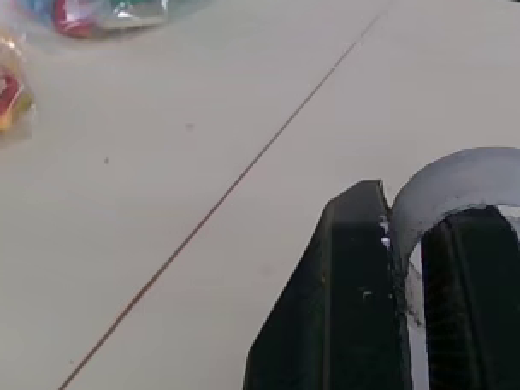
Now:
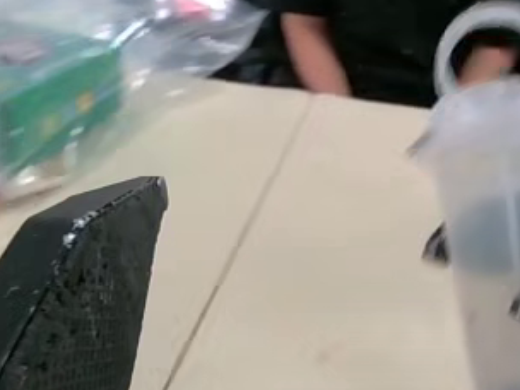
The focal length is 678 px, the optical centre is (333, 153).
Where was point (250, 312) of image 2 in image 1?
[310, 154]
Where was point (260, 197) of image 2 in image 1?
[339, 60]
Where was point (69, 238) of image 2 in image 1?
on the gripper
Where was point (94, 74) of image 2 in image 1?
out of view
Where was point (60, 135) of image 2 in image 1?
out of view
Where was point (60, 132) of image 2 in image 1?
out of view
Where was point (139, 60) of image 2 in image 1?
out of view
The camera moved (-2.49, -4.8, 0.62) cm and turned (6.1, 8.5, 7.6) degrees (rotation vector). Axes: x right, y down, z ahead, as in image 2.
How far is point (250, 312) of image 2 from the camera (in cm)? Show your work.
Match in image 1: (310, 154)
Lens distortion: small
Without the rotation = (310, 154) rotated by (-6.1, -8.5, -7.6) degrees = (213, 237)
Parallax in y = 237 − 312 = -75 px
Pixels from centre = 237 − 153 = 84 px
Depth = (focal length × move down − pixels from centre × move ahead) / parallax = (678 × (-4.8) − 84 × 0.62) / (-75) = (-3254.4 − 52.08) / (-75) = -3306.48 / (-75) = 44.1 cm
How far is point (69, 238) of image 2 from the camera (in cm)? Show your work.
Match in image 1: it moves with the camera, so can't triangulate
Estimated depth ≈ 7.3 cm
